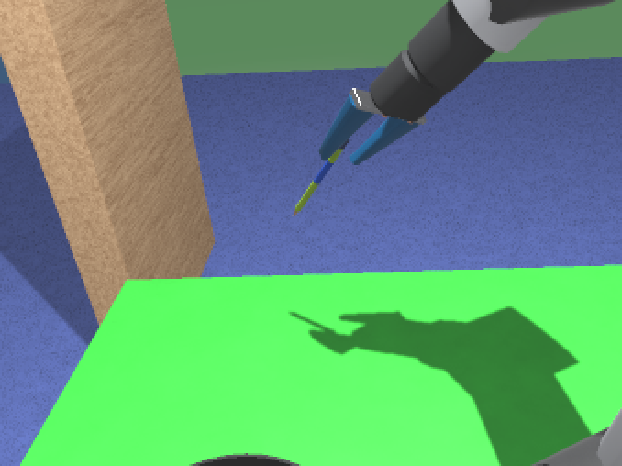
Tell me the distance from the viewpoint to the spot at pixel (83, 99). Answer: 5.3 feet
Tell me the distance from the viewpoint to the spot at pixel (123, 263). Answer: 5.8 feet
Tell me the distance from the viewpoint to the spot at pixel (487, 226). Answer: 8.5 feet
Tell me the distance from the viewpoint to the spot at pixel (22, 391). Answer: 6.5 feet
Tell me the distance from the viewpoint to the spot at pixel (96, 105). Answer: 5.5 feet
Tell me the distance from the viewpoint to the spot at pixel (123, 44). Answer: 6.1 feet
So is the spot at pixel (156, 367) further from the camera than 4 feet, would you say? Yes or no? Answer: no
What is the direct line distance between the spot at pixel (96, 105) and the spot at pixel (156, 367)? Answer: 3.7 feet
